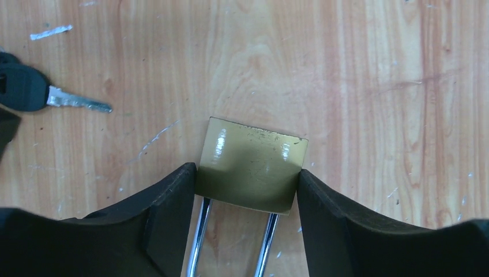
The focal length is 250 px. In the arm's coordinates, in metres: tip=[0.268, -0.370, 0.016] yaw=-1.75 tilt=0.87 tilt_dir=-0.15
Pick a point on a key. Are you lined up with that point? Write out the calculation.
Key: pixel (27, 92)
Where the gripper would land if it went straight down: (247, 172)
Gap right in the picture ≈ -0.127 m
Gap up in the picture ≈ 0.043 m
Picture right, in the arm's axes = (cos(yaw), sin(yaw)) = (cos(-1.75), sin(-1.75)) = (-0.178, -0.984)
Picture up, in the arm's axes = (-sin(yaw), cos(yaw)) = (0.984, -0.178)
Move = gap right · picture right + gap up · picture up = -0.127 · (-0.178, -0.984) + 0.043 · (0.984, -0.178) = (0.065, 0.117) m
Target = tip + move = (0.268, -0.370) + (0.065, 0.117) = (0.333, -0.253) m
Length of the move = √(0.065² + 0.117²) = 0.134 m
Lined up (within 0.02 m)? 0.134 ≥ 0.02, so no
